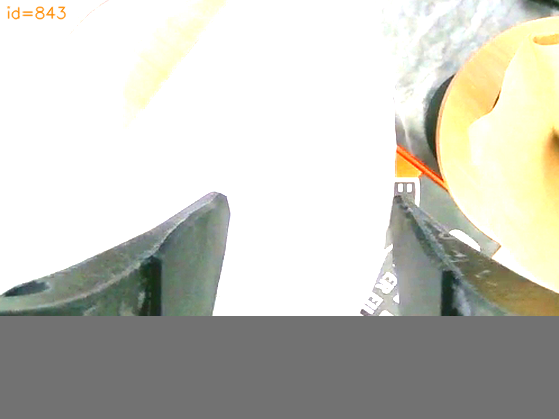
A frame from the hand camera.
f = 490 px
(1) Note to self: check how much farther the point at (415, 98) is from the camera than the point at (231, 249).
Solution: 19.2 cm.
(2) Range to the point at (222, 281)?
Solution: 18.2 cm.
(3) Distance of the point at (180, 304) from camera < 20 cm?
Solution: Yes.
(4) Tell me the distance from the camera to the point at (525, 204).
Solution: 17.8 cm.
